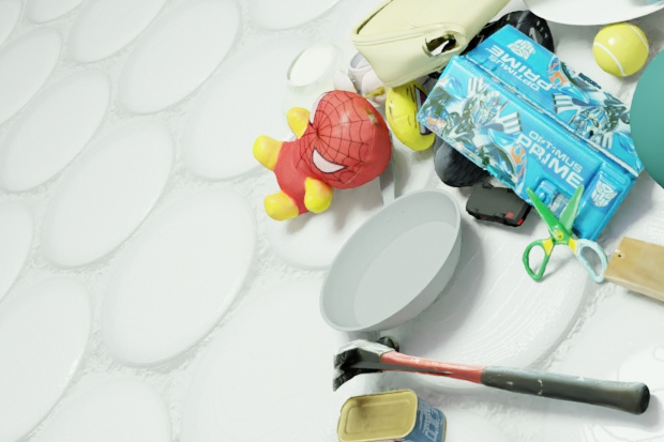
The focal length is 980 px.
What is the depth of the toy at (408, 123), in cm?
125.5
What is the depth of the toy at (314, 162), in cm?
125.6
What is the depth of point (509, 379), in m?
0.95
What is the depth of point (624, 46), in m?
1.13
